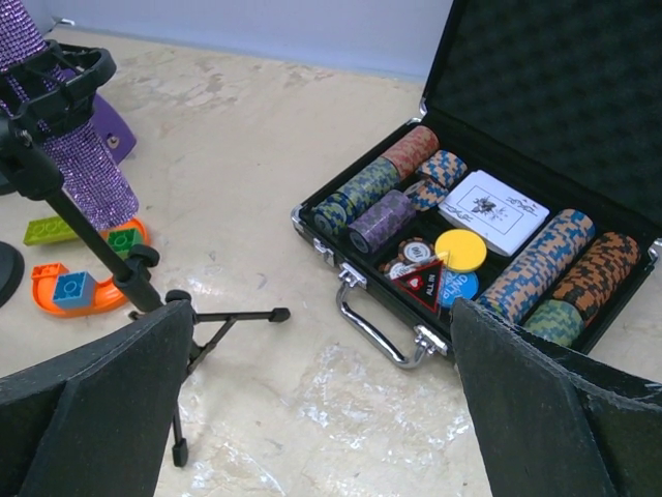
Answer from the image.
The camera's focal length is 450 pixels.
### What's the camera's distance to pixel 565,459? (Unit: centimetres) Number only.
7.3

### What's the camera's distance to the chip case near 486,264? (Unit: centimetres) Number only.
45.4

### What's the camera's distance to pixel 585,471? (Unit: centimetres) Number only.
6.7

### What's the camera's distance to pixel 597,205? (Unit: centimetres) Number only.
44.8

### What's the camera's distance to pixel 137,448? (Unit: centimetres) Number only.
9.2

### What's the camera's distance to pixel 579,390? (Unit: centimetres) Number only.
7.1

